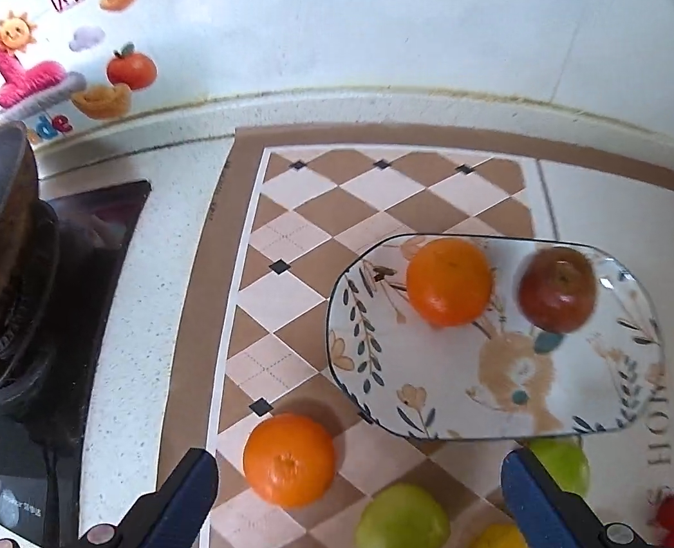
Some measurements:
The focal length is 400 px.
Between pixel (575, 398) and pixel (394, 43), the one that lies farther from the camera is pixel (394, 43).
By my estimate, pixel (120, 395) is 11.8 in from the camera.
The camera depth at pixel (134, 361) is 12.3 in.
The range from the camera to pixel (561, 338) is 10.9 in.
From where the picture was taken, pixel (248, 289) is about 13.1 in away.
